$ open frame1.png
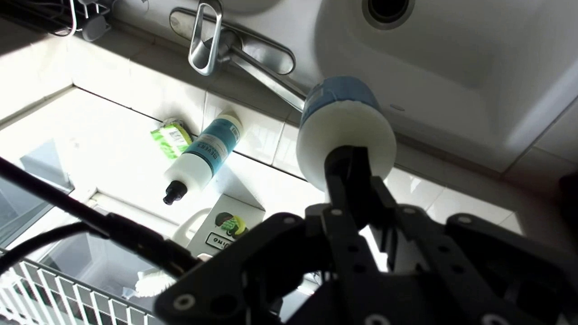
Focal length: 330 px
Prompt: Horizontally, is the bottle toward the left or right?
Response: Left.

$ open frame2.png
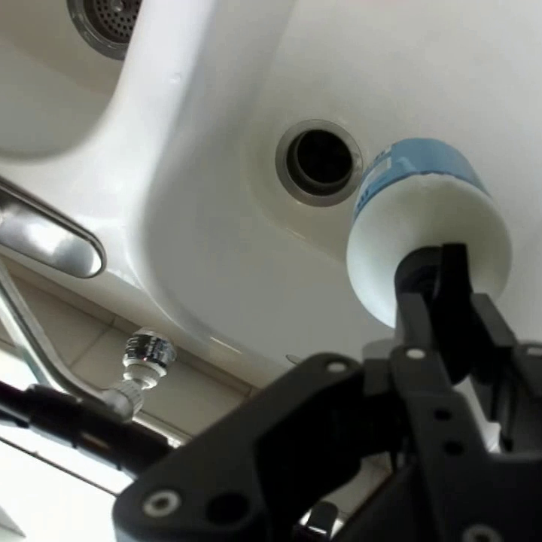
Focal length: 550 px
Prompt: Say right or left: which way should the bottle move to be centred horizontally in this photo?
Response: Left.

